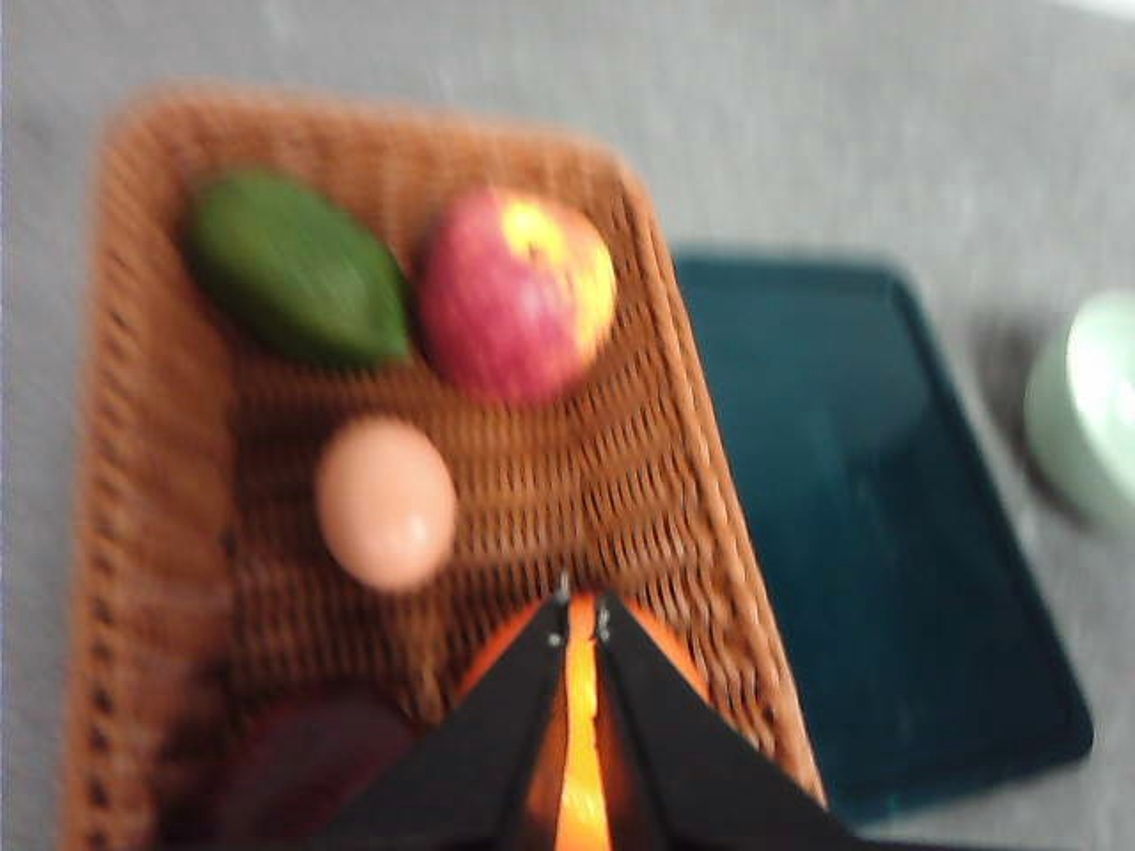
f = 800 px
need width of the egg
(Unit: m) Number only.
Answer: 0.044
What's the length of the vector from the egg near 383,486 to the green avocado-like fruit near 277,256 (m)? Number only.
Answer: 0.083
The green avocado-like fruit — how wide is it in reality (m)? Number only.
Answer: 0.052
